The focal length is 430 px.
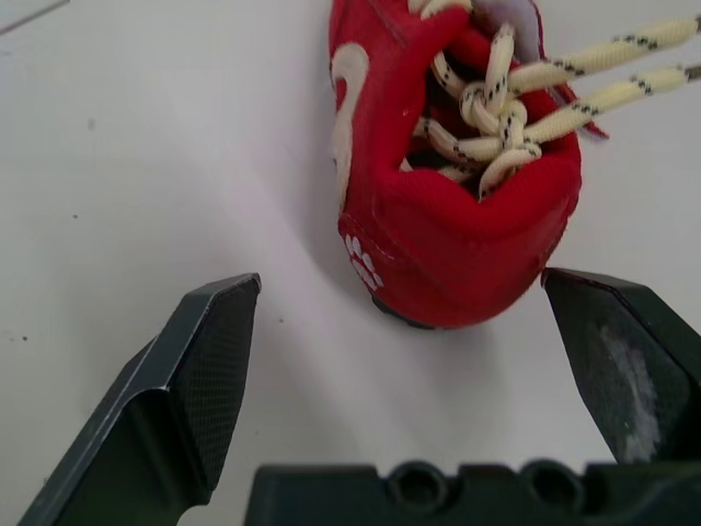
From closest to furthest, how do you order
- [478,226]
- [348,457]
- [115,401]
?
1. [115,401]
2. [478,226]
3. [348,457]

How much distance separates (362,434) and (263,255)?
6.2 cm

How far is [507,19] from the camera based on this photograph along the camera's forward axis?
0.336 feet

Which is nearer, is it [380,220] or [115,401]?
[115,401]

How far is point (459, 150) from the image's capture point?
101mm

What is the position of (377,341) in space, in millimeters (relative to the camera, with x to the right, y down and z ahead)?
(7, 24, 130)

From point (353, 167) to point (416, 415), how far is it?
72 mm

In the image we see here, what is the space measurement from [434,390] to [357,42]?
99 mm

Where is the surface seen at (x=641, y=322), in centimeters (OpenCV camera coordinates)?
(4.6, 1.0, 6.8)

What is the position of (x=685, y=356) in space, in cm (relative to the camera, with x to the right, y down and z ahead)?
(4.8, 1.4, 6.2)

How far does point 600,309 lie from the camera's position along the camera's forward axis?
79 millimetres

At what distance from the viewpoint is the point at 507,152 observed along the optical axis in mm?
95

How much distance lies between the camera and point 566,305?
92 millimetres

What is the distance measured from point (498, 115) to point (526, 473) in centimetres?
7.6

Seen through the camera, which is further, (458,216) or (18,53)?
(18,53)

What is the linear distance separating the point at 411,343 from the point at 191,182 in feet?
0.296

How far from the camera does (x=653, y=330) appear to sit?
66 millimetres

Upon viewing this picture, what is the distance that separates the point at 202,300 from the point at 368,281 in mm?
51

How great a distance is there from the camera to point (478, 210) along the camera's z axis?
0.270 ft

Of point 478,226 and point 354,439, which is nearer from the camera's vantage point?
point 478,226

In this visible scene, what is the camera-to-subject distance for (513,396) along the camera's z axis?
124 millimetres

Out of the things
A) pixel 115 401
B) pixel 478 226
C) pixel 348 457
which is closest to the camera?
pixel 115 401

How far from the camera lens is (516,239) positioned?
0.083 m
